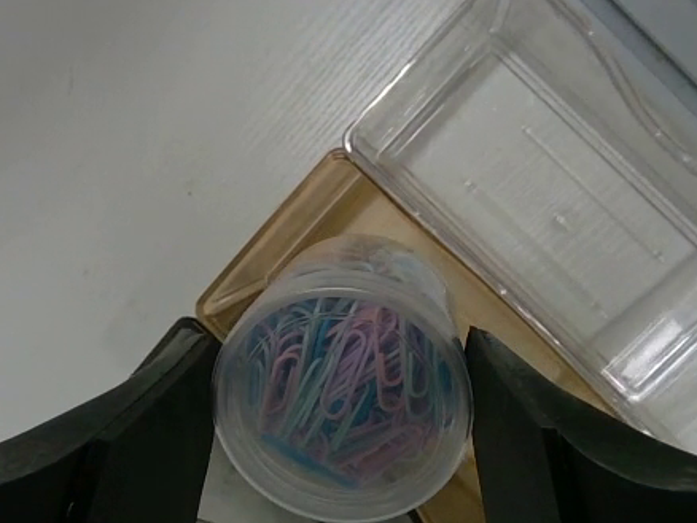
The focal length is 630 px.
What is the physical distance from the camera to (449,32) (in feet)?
0.845

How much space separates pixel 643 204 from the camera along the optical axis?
254 millimetres

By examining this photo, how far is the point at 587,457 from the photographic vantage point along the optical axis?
74 mm

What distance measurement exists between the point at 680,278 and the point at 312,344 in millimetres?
184

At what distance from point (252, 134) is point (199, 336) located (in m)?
0.153

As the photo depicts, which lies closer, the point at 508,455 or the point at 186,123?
the point at 508,455

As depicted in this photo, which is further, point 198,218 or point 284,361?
point 198,218

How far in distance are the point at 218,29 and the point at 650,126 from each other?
18.7 cm

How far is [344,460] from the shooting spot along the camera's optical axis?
0.143 m

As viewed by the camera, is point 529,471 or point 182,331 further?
point 182,331

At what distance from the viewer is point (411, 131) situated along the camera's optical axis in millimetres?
265

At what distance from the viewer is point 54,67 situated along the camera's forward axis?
0.960 ft

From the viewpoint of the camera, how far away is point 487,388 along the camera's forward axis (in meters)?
0.123

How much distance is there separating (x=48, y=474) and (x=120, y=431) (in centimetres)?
1.8

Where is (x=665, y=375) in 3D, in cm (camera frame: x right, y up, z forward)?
(13.5, -4.9, 26.1)

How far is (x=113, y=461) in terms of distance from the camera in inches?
3.43

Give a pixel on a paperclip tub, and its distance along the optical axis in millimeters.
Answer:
[342, 401], 142 millimeters

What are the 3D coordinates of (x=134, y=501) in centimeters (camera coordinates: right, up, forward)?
(-3.2, -3.6, 9.5)
